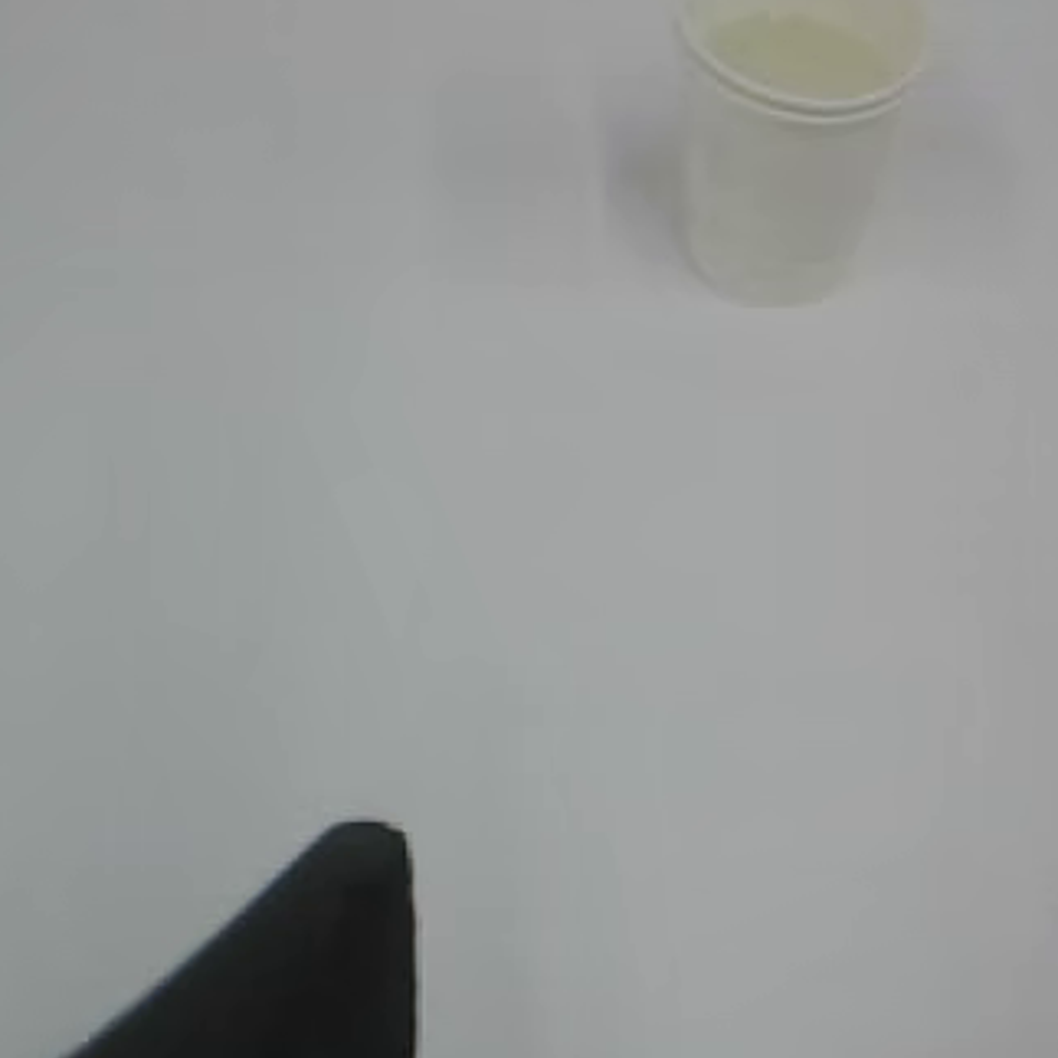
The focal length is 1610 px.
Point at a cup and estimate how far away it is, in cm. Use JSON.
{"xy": [800, 37], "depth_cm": 46.4}
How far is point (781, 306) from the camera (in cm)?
47.9
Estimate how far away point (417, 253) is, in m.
0.477
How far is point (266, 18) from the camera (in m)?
0.535
